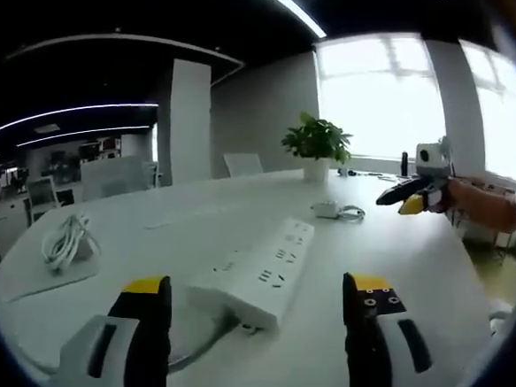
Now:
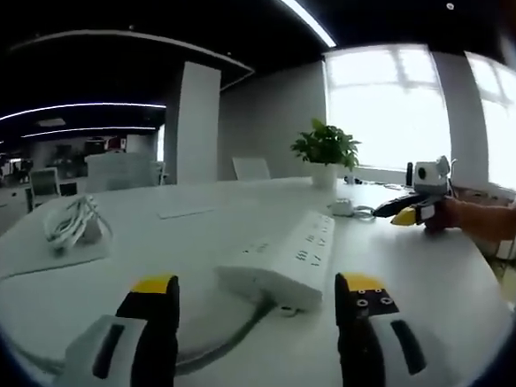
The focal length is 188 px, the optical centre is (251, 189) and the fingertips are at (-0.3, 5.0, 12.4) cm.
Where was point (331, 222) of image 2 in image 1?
[310, 230]
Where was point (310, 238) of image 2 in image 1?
[280, 254]
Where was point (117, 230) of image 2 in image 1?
[107, 245]
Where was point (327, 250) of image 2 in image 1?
[297, 265]
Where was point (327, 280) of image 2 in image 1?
[295, 296]
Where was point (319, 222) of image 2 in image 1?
[294, 233]
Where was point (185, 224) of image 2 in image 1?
[168, 234]
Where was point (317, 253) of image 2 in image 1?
[282, 272]
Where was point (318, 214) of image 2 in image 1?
[296, 222]
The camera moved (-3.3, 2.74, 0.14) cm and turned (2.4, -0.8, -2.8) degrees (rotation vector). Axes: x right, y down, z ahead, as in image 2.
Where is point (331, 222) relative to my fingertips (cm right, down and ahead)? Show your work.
In image 1: (310, 230)
Lens distortion: too large to triangulate
Depth ≈ 26.8 cm
Right of the camera ≈ 12.2 cm
Down from the camera ≈ 5.1 cm
From the fingertips = (right, down, depth) − fingertips = (12.2, 5.1, 26.8) − (-0.3, 5.0, 12.4) = (12.5, 0.1, 14.4) cm
Between the fingers? no
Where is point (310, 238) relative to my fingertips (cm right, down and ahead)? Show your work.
In image 1: (280, 254)
Lens distortion: too large to triangulate
Depth ≈ 19.1 cm
Right of the camera ≈ 6.3 cm
Down from the camera ≈ 5.3 cm
From the fingertips = (right, down, depth) − fingertips = (6.3, 5.3, 19.1) − (-0.3, 5.0, 12.4) = (6.6, 0.3, 6.7) cm
Between the fingers? no
